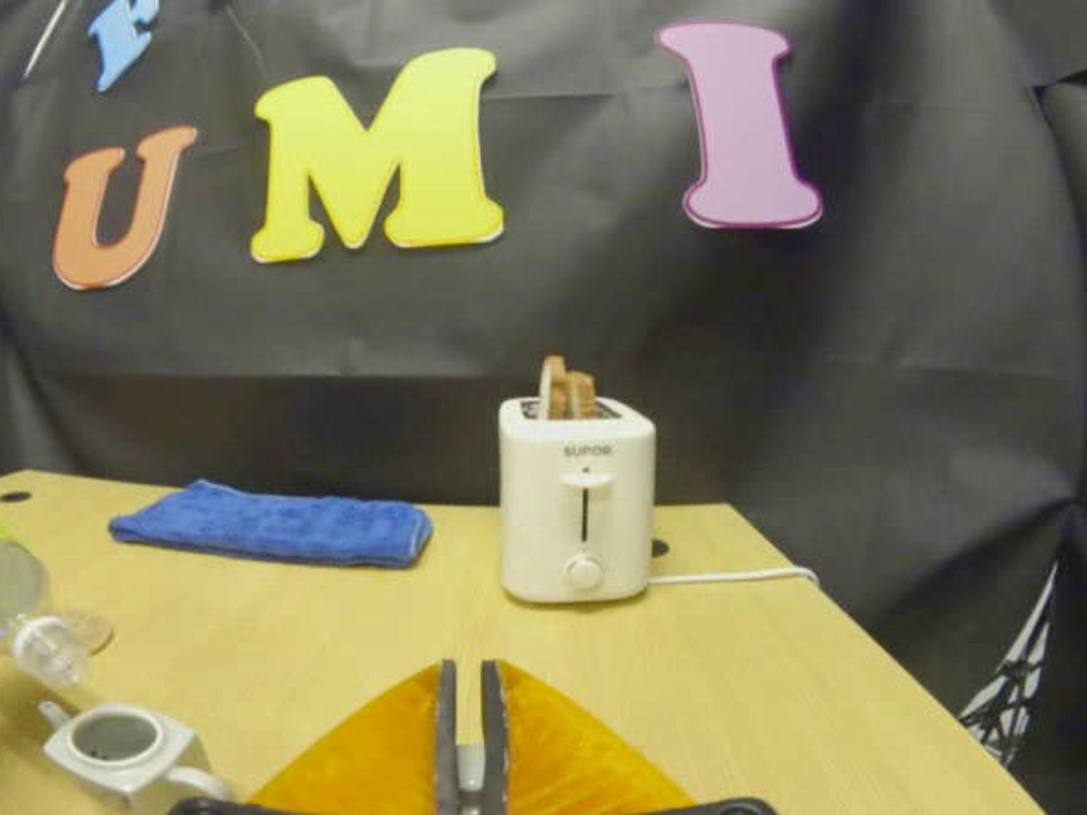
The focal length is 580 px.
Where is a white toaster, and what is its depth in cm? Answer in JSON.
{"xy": [581, 461], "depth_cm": 42.2}
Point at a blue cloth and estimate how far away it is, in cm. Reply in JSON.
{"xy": [304, 529], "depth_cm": 56.8}
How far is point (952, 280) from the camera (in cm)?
48.1
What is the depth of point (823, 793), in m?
0.181
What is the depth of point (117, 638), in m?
0.347
